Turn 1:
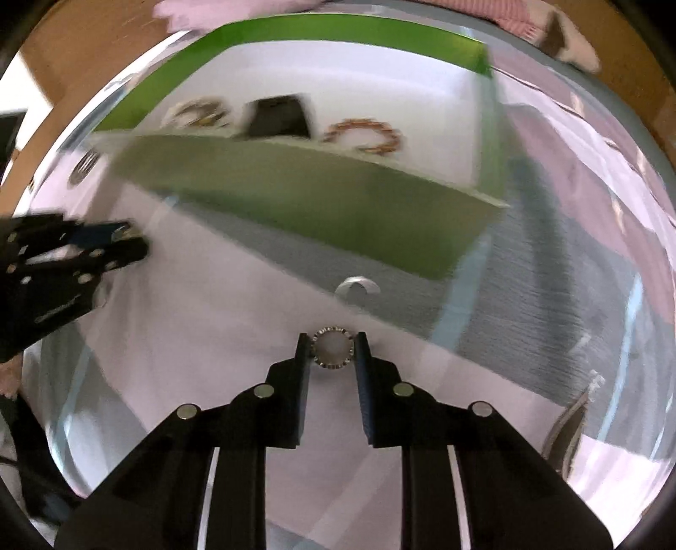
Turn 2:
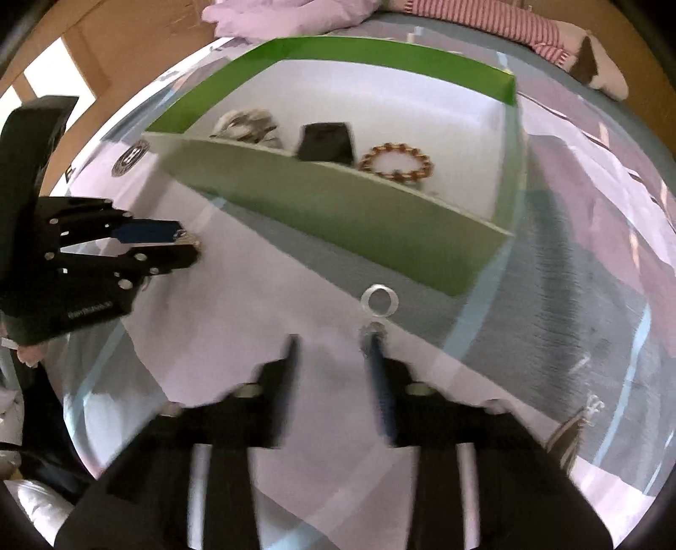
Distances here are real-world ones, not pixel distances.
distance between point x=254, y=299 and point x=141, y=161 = 28.8 centimetres
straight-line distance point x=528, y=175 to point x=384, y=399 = 22.2 centimetres
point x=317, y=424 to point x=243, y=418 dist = 7.6 centimetres
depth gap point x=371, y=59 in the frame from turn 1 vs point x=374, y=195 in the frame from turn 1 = 9.9 centimetres
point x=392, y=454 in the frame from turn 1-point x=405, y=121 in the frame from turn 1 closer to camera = point x=392, y=454 in the frame from turn 1
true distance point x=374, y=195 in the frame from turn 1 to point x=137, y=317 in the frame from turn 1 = 16.3 centimetres
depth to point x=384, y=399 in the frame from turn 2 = 8.1 centimetres
